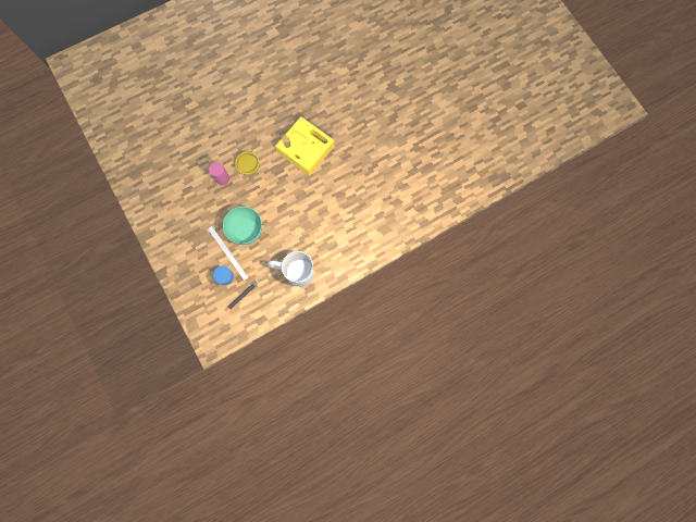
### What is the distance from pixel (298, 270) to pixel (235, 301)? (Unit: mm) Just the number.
170

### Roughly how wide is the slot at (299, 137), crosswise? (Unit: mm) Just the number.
21

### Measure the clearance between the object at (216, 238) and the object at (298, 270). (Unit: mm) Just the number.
70

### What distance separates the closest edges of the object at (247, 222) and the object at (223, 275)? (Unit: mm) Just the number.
61

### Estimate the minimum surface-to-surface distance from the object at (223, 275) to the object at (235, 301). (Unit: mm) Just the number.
38

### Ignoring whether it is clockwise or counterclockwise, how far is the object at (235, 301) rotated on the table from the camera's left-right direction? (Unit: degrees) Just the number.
44

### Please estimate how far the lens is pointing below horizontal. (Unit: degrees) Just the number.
78

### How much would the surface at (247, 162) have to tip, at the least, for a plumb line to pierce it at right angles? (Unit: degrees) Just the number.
1

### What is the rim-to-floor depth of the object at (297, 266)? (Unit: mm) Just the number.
85

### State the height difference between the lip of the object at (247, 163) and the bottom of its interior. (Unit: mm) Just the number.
11

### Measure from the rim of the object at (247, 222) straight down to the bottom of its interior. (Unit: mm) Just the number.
43

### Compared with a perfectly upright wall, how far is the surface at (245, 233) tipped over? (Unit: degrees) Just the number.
90

